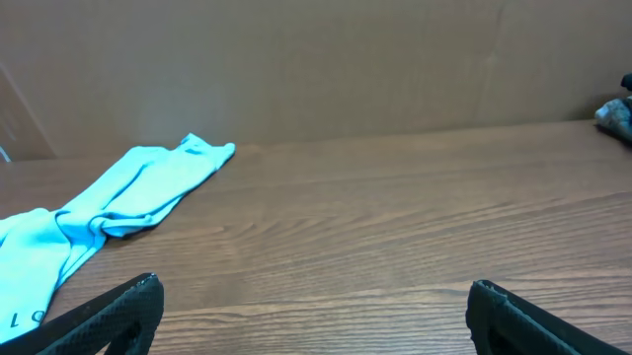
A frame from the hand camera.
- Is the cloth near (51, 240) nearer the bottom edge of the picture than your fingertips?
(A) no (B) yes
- (A)
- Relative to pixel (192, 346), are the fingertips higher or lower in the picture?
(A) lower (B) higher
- (B)
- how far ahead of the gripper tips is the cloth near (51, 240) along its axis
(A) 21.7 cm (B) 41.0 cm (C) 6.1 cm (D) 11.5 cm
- (A)
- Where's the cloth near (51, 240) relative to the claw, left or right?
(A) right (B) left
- (B)
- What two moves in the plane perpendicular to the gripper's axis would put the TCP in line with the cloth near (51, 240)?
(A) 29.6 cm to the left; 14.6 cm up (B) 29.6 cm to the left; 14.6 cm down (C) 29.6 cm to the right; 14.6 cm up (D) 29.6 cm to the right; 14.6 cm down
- (B)
